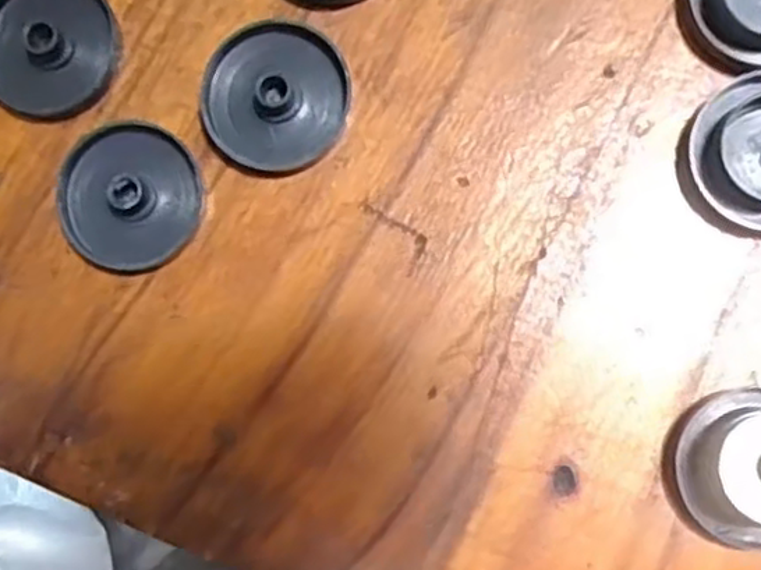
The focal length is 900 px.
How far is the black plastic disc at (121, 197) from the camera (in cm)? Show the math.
Opposite edges: (129, 122), (129, 273)
Real span ≈ 3.4 cm
Apparent span = 273 − 122 = 151 px
Depth = focal length × real span ÷ apparent span = 900 × 3.4 ÷ 151 = 20.3 cm
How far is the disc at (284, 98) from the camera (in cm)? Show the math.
Opposite edges: (274, 21), (274, 175)
Real span ≈ 3.4 cm
Apparent span = 175 − 21 = 154 px
Depth = focal length × real span ÷ apparent span = 900 × 3.4 ÷ 154 = 19.9 cm
